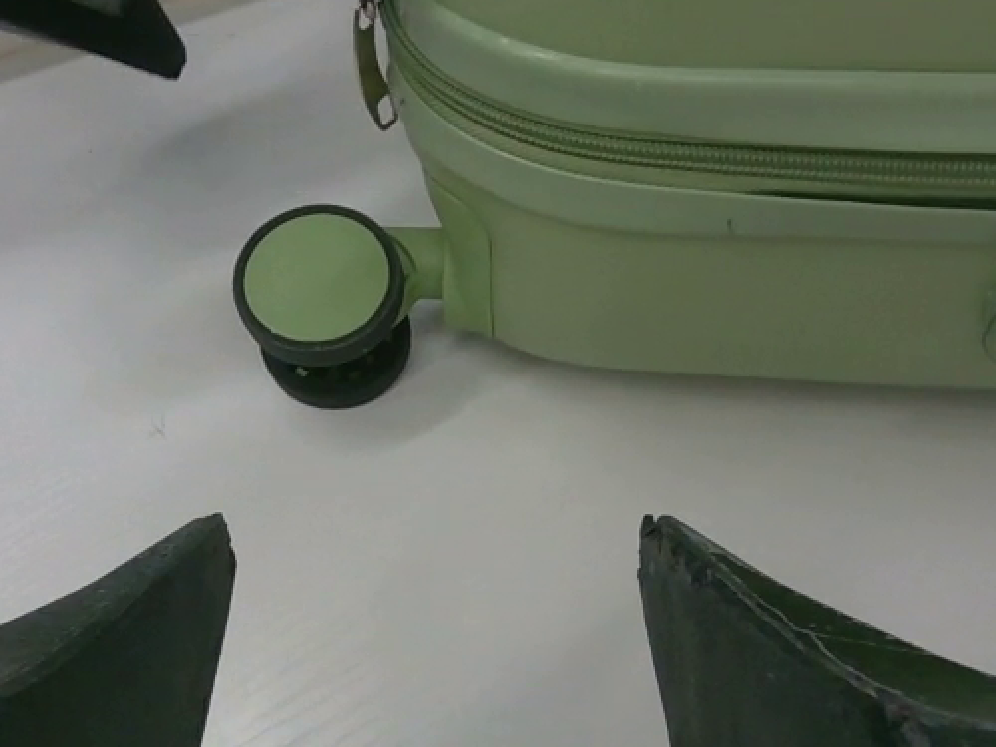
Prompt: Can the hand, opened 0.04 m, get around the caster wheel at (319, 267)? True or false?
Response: false

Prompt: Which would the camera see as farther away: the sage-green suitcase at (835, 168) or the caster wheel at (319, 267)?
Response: the caster wheel

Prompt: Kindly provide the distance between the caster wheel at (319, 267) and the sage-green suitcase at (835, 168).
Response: 6.0 in

